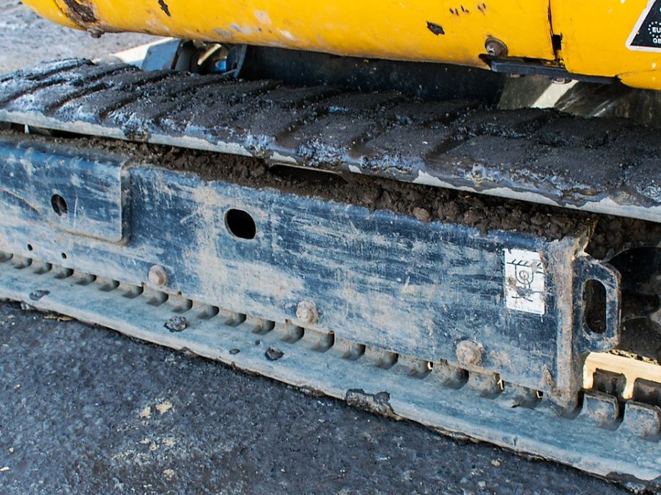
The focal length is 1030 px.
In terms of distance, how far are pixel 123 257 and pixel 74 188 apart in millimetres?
262

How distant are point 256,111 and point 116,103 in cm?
50

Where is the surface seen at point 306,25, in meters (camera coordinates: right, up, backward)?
(-0.06, 0.54, -2.53)

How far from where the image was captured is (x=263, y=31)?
8.68 ft

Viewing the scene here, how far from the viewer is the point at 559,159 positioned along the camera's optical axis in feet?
7.66

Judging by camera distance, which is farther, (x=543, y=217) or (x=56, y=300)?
(x=56, y=300)

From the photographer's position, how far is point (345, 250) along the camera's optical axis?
2773 millimetres

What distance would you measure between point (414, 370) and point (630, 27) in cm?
116

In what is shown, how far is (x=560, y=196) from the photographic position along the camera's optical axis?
2.25 m

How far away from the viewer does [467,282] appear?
8.42ft

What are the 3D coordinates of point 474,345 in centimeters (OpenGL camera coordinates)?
(37, -25, -262)

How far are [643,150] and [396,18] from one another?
0.64 m

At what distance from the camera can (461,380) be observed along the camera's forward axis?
2.77 meters

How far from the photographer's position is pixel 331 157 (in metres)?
2.60

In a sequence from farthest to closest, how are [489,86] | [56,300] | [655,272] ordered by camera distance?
[56,300] → [489,86] → [655,272]

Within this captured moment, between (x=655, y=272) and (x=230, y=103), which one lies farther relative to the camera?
(x=230, y=103)

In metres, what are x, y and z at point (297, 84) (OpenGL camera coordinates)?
(-0.10, 0.51, -3.28)

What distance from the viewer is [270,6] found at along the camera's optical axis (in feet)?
8.37

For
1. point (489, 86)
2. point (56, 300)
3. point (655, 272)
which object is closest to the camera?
point (655, 272)

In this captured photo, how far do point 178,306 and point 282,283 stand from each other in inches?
19.2

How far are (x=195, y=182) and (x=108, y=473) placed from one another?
0.86m

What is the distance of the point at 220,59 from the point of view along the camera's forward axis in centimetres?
397
